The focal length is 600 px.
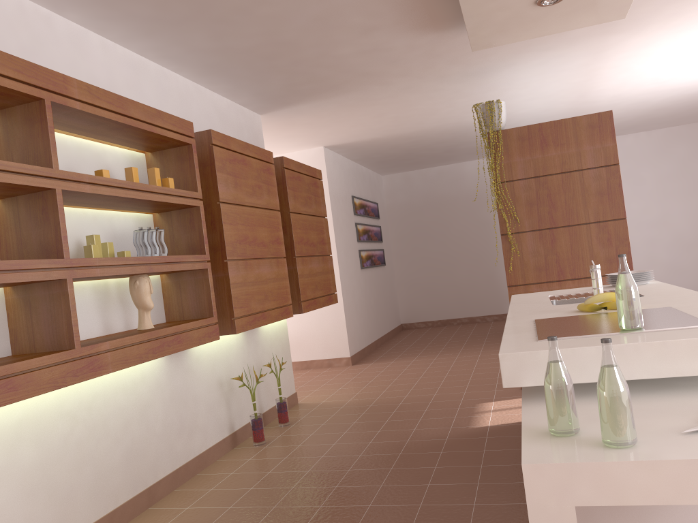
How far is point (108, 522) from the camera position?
111 inches

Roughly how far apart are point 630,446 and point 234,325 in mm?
2552

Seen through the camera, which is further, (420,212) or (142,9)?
(420,212)

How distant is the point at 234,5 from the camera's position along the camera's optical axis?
10.1ft

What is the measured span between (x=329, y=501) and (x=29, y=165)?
197 cm

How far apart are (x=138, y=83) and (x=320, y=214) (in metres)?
2.07

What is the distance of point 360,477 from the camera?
3.17 metres

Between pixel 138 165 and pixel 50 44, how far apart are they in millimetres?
715

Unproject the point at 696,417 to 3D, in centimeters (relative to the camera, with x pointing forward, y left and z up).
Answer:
(142, -82, -37)

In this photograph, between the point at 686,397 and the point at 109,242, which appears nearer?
the point at 686,397

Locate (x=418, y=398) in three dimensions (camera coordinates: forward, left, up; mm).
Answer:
(4809, -550, -1087)

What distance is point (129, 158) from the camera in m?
3.23

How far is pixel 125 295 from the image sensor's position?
3.04 m

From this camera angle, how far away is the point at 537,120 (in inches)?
273

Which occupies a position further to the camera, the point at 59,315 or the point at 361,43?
the point at 361,43

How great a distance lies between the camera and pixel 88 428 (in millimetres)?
2786

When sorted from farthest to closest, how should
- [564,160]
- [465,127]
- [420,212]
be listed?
[420,212], [465,127], [564,160]

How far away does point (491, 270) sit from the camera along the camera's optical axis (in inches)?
366

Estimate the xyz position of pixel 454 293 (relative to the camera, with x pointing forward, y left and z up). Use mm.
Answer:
(9445, -1656, -495)

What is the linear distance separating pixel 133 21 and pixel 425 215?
6.86m

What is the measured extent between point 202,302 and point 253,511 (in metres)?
1.11

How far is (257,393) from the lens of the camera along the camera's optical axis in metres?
4.48

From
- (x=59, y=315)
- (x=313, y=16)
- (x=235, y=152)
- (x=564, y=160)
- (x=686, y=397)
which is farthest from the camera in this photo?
(x=564, y=160)
